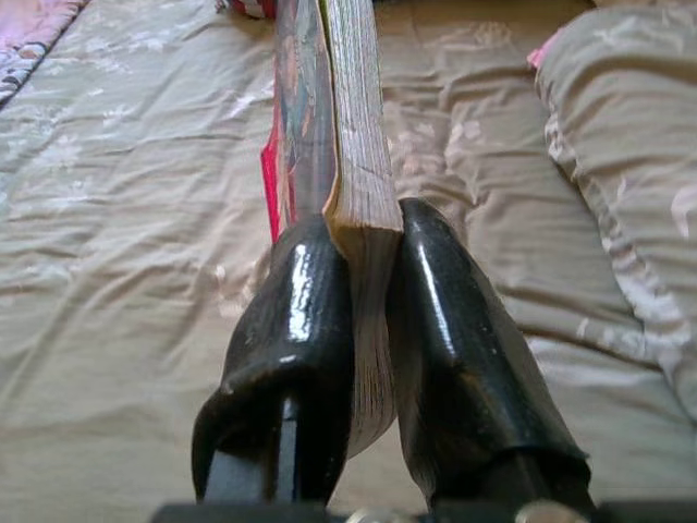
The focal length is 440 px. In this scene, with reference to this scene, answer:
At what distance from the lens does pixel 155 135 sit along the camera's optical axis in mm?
608

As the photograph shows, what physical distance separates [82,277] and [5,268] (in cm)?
9.4

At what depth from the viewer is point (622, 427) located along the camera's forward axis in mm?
301

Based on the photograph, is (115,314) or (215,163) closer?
(115,314)

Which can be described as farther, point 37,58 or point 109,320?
point 37,58

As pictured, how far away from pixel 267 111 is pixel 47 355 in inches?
16.25

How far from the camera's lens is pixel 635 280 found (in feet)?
1.137

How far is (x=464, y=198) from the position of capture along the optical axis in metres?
0.478

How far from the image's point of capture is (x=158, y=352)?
382mm

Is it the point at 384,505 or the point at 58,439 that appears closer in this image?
the point at 384,505

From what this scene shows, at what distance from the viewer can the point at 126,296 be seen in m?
0.424

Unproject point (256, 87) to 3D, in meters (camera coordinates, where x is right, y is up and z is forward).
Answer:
(-0.138, 0.265, 0.667)

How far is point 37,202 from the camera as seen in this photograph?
0.534m

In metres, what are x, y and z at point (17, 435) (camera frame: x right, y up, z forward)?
(-0.261, -0.141, 0.343)

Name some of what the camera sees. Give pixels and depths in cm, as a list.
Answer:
- book (355, 185): 7.6 cm

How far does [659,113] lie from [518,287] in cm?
20.3

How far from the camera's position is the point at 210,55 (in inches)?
29.40

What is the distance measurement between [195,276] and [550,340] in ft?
1.093
